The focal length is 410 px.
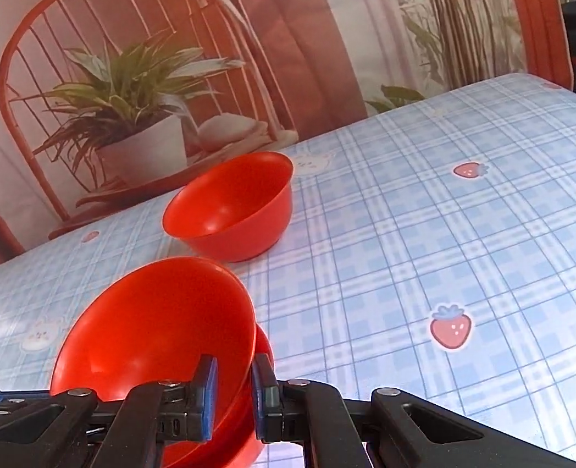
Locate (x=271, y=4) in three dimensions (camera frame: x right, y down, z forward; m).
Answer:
(-0.013, -0.311, 0.495)

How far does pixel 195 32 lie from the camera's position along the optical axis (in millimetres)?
505

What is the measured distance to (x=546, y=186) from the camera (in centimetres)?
27.8

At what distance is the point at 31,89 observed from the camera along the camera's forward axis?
509 millimetres

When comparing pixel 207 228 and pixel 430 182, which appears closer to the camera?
pixel 430 182

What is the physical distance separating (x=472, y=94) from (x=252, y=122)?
1.046 feet

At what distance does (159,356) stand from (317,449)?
147 mm

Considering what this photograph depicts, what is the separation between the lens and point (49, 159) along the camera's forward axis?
22.89 inches

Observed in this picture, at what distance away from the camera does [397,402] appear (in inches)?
3.30

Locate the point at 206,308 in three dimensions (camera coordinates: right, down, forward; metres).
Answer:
(-0.037, 0.034, 0.185)

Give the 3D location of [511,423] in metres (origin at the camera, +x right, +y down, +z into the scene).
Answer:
(0.112, 0.088, 0.163)

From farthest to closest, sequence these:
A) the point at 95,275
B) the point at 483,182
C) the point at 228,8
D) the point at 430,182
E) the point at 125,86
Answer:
the point at 125,86, the point at 228,8, the point at 95,275, the point at 430,182, the point at 483,182

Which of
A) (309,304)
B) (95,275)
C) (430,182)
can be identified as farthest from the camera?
(95,275)

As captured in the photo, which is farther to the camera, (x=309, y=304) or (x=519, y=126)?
(x=519, y=126)

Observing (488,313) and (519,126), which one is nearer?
(488,313)

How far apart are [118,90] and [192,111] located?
11.5cm

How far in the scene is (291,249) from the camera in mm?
330

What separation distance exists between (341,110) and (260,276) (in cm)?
37.5

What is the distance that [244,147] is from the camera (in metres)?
0.617

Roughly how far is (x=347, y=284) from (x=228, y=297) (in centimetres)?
12.3

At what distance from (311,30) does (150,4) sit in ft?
0.728

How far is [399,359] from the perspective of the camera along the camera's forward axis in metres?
0.217

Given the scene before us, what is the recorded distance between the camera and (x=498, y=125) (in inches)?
14.38
